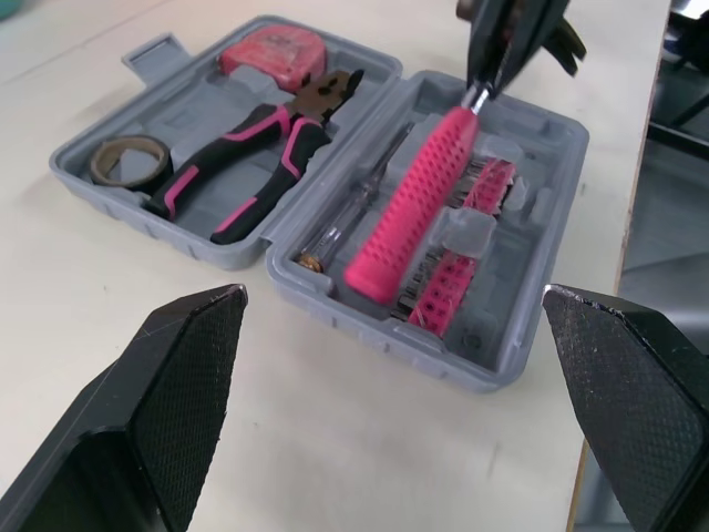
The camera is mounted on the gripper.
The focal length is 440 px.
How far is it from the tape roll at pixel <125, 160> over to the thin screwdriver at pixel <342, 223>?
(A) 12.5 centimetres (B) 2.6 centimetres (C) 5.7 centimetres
A

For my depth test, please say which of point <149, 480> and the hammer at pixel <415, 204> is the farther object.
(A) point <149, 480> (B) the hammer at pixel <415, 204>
B

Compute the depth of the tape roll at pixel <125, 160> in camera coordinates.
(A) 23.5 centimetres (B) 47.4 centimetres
A

